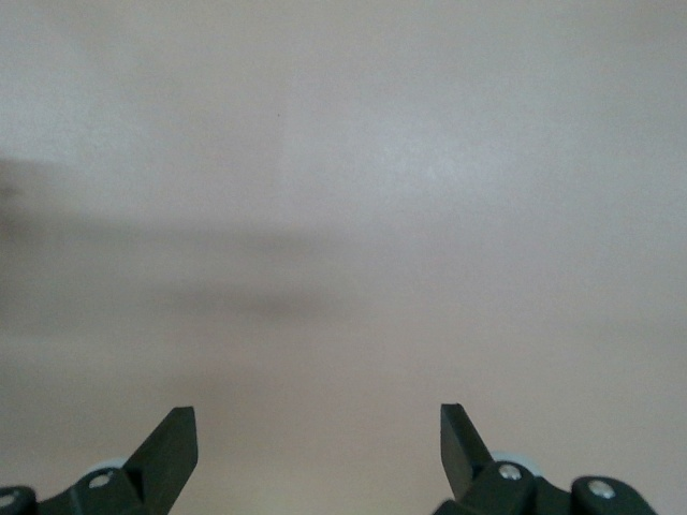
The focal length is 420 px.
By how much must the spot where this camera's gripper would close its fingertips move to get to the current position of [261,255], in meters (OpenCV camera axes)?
(-0.106, -0.064, 0.409)

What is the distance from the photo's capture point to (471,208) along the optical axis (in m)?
0.559

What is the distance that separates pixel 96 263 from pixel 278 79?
35.6 centimetres

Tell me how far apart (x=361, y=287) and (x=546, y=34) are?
0.401 m

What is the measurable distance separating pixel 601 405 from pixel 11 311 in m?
0.869

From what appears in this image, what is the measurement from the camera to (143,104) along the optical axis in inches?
21.15

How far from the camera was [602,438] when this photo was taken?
0.618 metres

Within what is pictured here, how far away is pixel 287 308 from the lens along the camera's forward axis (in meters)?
0.586

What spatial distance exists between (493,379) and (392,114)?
15.74 inches

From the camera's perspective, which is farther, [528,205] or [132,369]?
[132,369]

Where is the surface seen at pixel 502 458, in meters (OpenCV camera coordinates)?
(0.238, 0.303, 0.625)

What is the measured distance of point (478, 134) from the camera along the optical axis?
1.777 ft

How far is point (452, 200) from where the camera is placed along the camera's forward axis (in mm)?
558

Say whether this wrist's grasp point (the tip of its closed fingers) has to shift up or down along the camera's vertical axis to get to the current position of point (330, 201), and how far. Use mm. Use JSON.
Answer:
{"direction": "up", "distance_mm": 138}

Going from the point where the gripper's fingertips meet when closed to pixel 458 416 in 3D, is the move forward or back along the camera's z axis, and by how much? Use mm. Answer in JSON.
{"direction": "back", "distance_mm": 31}

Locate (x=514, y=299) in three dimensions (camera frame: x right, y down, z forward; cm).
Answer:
(23.6, 5.7, 58.1)

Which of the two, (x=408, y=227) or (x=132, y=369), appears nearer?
(x=408, y=227)

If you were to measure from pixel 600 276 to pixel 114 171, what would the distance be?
0.680m

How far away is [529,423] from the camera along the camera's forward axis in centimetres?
61.4

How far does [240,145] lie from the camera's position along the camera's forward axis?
0.546m

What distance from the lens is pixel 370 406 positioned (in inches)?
24.07

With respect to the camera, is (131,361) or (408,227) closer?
(408,227)

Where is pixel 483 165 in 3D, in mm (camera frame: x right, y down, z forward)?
(182, -124, 549)

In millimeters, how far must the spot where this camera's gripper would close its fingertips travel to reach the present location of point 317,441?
507

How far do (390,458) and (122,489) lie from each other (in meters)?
0.593
